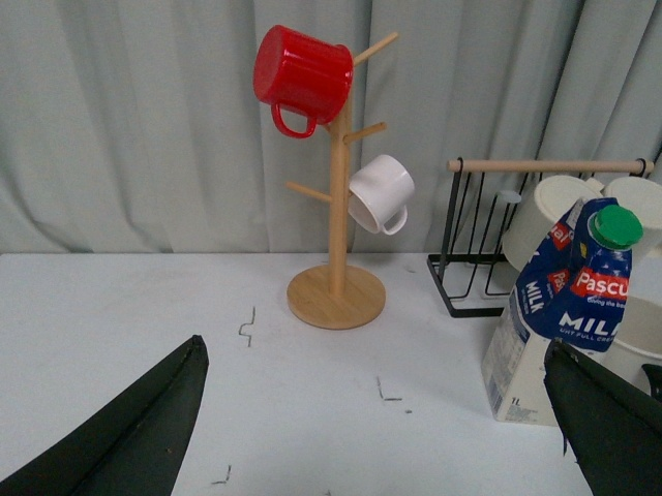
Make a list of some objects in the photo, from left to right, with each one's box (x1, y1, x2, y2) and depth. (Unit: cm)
red mug: [253, 25, 354, 138]; 34.4 cm
wooden mug tree: [285, 33, 398, 330]; 51.9 cm
white mug: [349, 155, 415, 236]; 45.9 cm
black dish rack: [427, 157, 654, 318]; 63.0 cm
milk carton: [482, 198, 642, 426]; 28.7 cm
white mug: [503, 175, 603, 271]; 42.9 cm
white mug: [603, 177, 662, 265]; 43.6 cm

